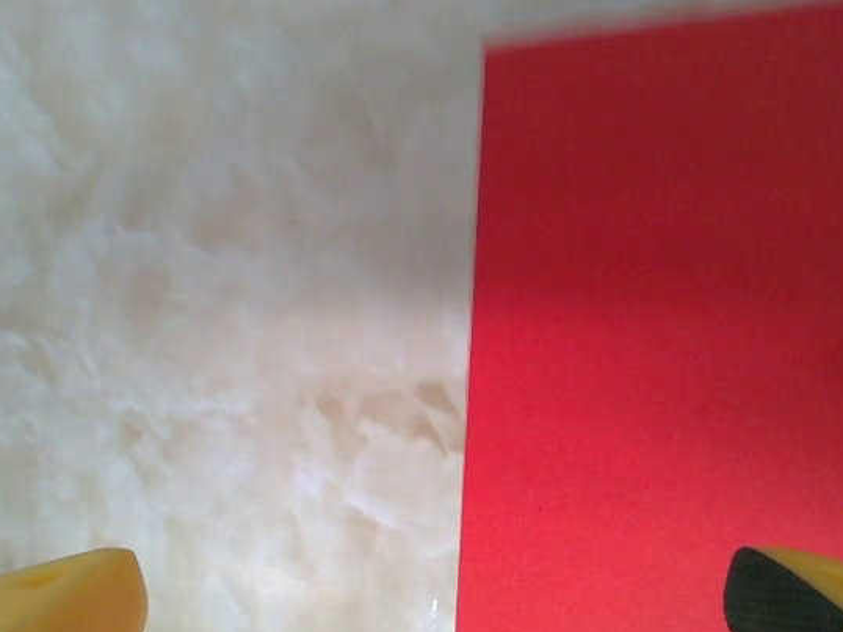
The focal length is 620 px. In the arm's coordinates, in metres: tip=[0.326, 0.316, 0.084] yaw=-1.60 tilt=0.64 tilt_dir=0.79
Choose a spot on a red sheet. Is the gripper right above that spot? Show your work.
Red sheet: pixel (705, 363)
Where the gripper would land: (576, 477)
Error right in the picture ≈ 0.030 m
Error up in the picture ≈ 0.029 m
Picture right, in the arm's axes = (cos(yaw), sin(yaw)) = (cos(-1.60), sin(-1.60)) = (-0.029, -1.000)
Picture up, in the arm's axes = (-sin(yaw), cos(yaw)) = (1.000, -0.029)
Move = error right × picture right + error up × picture up = 0.030 × (-0.029, -1.000) + 0.029 × (1.000, -0.029) = (0.028, -0.031) m
Target = tip + move = (0.326, 0.316) + (0.028, -0.031) = (0.354, 0.285) m
Length of the move = √(0.028² + (-0.031)²) = 0.042 m
Lined up (within 0.02 m)? 0.042 ≥ 0.02, so no
